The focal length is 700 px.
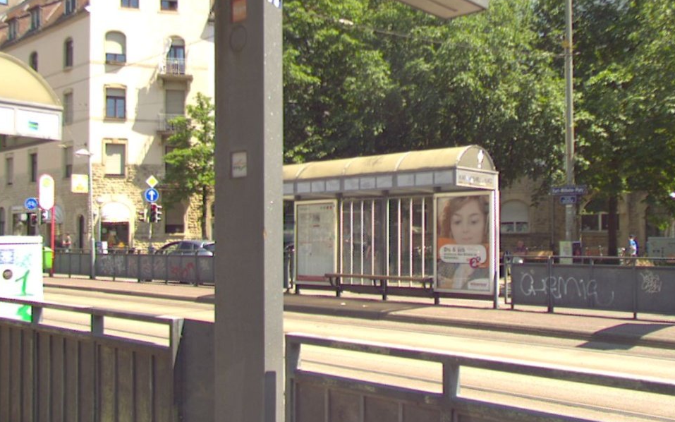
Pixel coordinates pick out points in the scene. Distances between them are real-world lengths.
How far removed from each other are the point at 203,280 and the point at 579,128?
562 inches

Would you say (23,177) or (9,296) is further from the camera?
(23,177)

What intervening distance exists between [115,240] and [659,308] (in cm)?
3820

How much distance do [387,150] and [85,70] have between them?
77.8 ft

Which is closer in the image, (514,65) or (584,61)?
(514,65)

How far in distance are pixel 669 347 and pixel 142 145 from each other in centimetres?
3936

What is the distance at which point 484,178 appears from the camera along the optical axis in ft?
41.5

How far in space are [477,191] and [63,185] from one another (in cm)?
3815

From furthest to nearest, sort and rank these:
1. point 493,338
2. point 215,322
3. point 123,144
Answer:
point 123,144, point 215,322, point 493,338

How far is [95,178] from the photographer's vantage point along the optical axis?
1705 inches

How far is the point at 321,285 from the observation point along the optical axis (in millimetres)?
15601

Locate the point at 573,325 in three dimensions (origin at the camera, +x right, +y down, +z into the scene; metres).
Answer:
(3.43, 1.62, 10.24)

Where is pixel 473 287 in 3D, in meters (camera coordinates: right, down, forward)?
(2.53, 1.37, 13.04)

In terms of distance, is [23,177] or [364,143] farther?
[23,177]

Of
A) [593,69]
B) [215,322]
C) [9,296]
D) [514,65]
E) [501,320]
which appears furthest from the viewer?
[593,69]

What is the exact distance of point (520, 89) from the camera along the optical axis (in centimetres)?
2333

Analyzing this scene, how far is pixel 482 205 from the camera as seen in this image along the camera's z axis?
42.6 feet

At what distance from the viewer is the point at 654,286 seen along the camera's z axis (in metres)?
11.0

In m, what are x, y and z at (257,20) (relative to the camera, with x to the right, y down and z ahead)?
(-0.30, -0.70, 2.66)

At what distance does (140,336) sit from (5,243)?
6198mm

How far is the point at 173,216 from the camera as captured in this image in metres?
44.7

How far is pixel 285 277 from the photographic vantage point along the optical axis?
16.6m

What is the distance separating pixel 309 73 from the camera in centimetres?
2860
